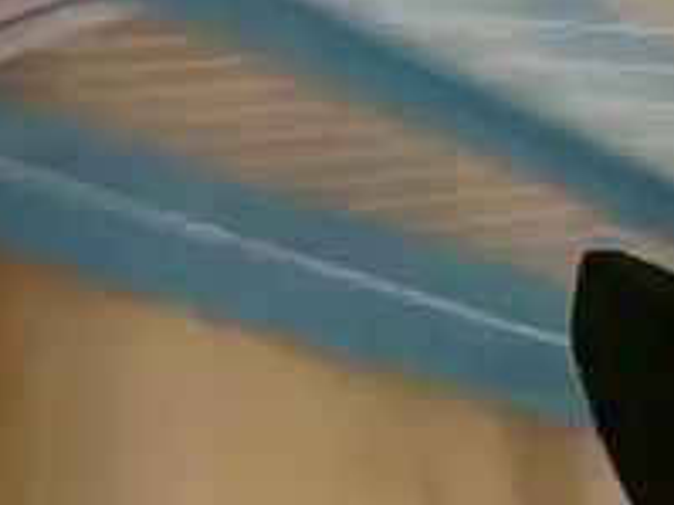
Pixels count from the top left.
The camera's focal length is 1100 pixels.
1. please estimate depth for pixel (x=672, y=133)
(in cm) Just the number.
15.5
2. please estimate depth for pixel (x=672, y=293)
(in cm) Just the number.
10.2
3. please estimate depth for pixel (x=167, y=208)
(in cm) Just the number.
13.8
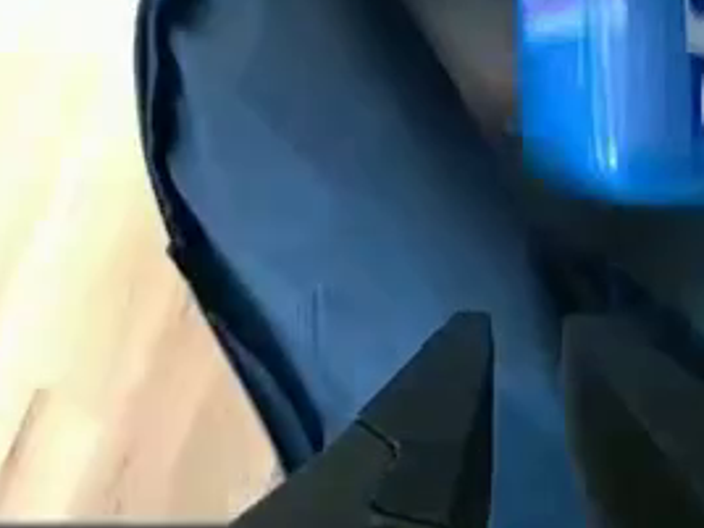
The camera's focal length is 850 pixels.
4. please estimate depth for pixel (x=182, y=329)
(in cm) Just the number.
38.6
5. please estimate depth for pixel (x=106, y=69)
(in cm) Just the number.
44.4
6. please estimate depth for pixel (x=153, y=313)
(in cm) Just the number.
39.5
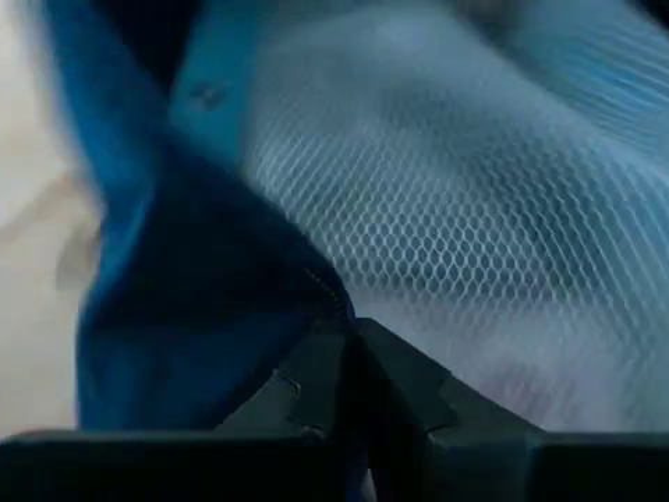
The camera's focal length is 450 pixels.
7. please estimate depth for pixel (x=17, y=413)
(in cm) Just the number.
17.1
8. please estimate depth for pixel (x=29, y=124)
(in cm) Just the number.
21.6
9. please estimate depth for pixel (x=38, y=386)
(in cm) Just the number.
17.5
